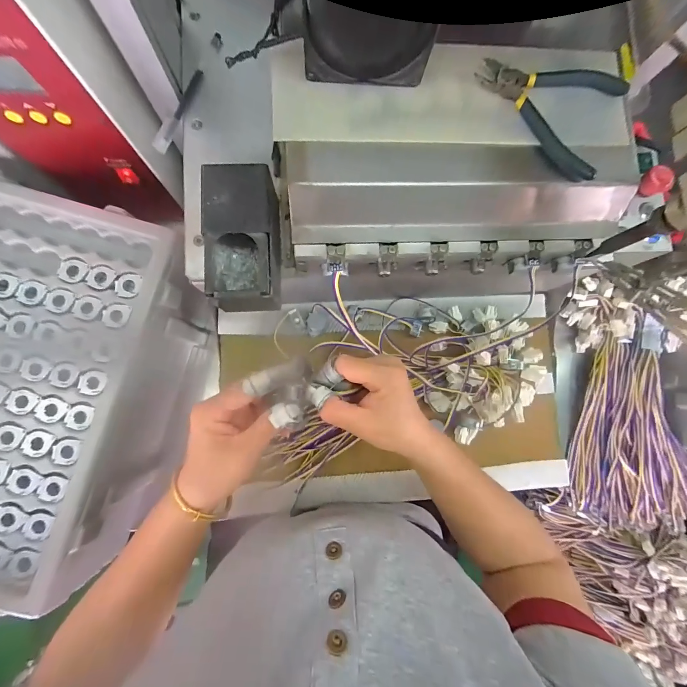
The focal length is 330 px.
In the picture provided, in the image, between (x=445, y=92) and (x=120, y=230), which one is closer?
(x=445, y=92)

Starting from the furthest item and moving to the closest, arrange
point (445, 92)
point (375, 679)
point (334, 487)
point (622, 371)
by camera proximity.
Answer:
point (622, 371) → point (334, 487) → point (445, 92) → point (375, 679)

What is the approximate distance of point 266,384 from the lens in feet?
0.808

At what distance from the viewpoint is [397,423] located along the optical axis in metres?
0.259

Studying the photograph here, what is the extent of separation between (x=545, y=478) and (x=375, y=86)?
0.482 metres

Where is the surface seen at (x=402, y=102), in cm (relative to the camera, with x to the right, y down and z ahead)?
(4.8, -19.4, 26.3)

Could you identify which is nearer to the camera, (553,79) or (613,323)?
(553,79)

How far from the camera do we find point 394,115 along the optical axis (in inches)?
10.28

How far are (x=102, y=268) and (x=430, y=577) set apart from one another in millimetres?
420

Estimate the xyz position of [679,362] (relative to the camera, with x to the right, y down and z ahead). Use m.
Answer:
(0.502, 0.029, 0.490)

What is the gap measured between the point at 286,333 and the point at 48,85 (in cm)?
29.9

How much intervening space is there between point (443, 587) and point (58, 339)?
42.2 cm

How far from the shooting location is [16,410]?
1.079 ft

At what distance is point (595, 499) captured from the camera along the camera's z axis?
49.0cm

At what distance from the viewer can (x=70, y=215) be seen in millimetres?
357

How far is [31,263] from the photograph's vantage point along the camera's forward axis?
1.160ft

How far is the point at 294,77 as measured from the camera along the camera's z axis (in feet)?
0.839

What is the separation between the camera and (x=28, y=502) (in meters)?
0.321

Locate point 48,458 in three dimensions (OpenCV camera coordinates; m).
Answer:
(-0.297, 0.116, 0.329)

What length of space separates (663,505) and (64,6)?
88.6 centimetres

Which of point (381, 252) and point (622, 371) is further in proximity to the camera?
point (622, 371)

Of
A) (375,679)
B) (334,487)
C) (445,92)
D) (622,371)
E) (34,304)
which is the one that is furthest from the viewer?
(622,371)

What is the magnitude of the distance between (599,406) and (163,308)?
0.614 m
